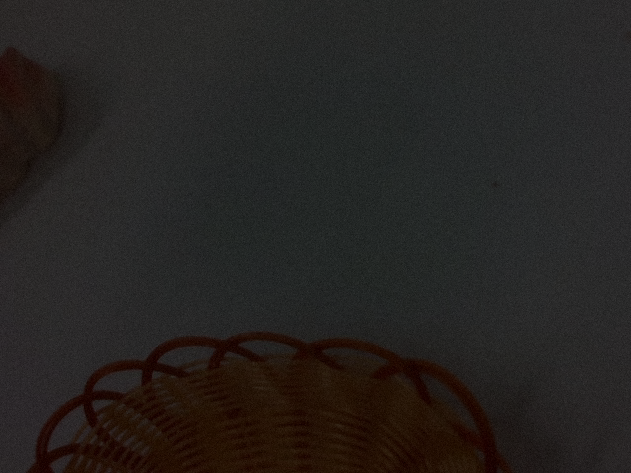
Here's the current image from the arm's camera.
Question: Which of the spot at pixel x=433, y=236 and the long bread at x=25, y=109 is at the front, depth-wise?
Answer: The spot at pixel x=433, y=236

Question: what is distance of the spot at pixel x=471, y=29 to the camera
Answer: 265 mm

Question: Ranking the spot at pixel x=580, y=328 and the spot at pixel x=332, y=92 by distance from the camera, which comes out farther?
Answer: The spot at pixel x=332, y=92

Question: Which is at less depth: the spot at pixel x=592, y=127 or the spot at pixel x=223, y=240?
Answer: The spot at pixel x=592, y=127

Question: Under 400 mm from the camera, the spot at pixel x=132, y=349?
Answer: Yes

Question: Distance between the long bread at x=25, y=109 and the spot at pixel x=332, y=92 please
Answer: 159 mm

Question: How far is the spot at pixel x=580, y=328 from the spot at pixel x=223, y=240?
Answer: 152 mm

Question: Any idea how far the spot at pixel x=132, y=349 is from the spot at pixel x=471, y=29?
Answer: 208 mm

